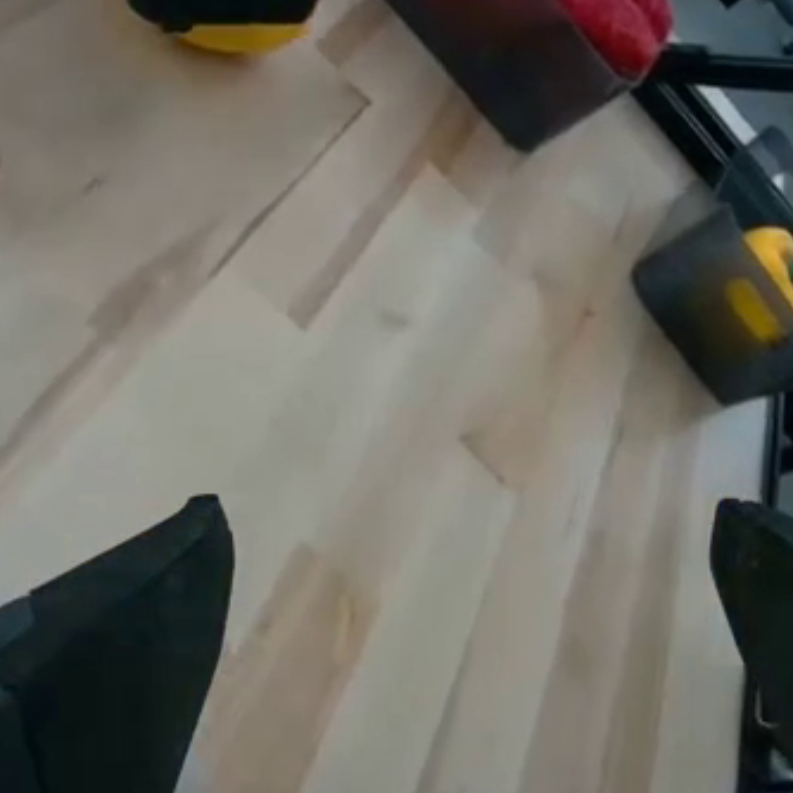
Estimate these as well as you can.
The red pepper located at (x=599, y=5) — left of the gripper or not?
no
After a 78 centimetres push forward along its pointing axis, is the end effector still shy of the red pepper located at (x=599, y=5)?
no
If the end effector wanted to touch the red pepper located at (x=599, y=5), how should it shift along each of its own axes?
right: 9.5 centimetres; up: 11.6 centimetres; forward: 37.9 centimetres
